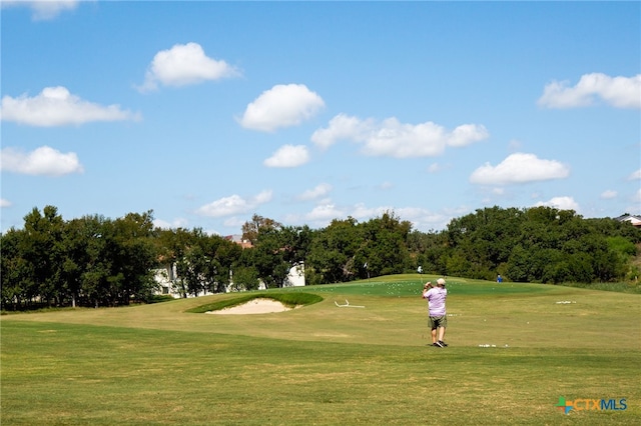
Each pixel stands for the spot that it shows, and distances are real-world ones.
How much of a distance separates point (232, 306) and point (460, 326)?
2540 cm

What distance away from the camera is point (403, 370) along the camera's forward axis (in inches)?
674

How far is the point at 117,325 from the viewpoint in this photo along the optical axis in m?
36.9

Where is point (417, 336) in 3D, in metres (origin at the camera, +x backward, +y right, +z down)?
(-28.98, 3.89, 4.98)

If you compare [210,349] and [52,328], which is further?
[52,328]

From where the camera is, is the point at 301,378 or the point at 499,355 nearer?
the point at 301,378

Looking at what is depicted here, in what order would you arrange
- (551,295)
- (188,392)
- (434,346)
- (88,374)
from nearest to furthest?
1. (188,392)
2. (88,374)
3. (434,346)
4. (551,295)

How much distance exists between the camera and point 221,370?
17.7 meters

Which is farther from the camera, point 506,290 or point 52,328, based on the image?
point 506,290

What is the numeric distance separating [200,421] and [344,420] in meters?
2.18

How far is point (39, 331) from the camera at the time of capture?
31453mm

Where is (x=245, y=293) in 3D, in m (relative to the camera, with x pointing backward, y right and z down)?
(-60.56, -6.28, 6.78)

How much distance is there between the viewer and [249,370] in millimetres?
17609

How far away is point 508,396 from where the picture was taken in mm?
12969

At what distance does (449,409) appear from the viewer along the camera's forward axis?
38.7 ft

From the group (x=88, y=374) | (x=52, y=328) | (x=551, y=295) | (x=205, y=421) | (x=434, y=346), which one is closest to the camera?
(x=205, y=421)

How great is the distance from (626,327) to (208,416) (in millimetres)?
26165

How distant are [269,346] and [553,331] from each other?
13.3 metres

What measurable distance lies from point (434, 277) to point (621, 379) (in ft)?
192

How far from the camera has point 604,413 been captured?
11312 mm

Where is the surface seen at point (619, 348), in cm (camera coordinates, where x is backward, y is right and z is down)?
(-2416, 1003, 455)

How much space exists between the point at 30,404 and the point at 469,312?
32229 millimetres

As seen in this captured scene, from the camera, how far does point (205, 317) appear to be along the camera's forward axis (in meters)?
42.2
